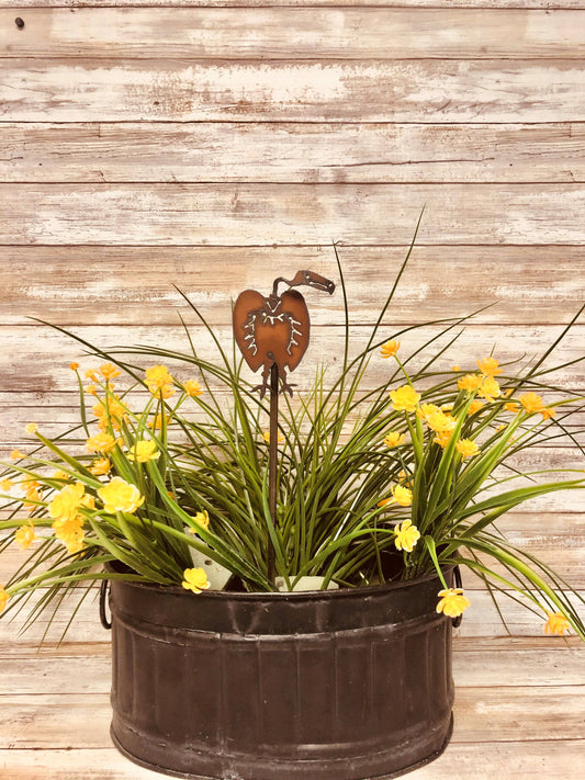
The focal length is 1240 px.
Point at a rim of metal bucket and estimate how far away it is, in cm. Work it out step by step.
Pixel: (296, 592)
Endpoints: (102, 586), (458, 586)
Size in the image = 458 - 102 = 356 px
True size ≈ 32.0 cm
Depth = focal length * true size / size in the image = 1240 * 32.0 / 356 = 111.5 cm
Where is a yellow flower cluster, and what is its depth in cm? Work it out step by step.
Pixel: (70, 515)
Endpoints: (69, 552), (71, 485)
Size in the image = sqrt((71 - 69)^2 + (552 - 485)^2) = 67 px
True size ≈ 5.6 cm
Depth = focal length * true size / size in the image = 1240 * 5.6 / 67 = 103.6 cm
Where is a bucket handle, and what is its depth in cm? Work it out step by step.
Pixel: (458, 586)
Endpoints: (458, 566), (458, 628)
Size in the image = 628 - 566 = 62 px
True size ≈ 6.3 cm
Depth = focal length * true size / size in the image = 1240 * 6.3 / 62 = 126.0 cm
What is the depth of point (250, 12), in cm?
151.5
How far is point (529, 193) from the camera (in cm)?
154.3
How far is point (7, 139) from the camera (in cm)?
152.6
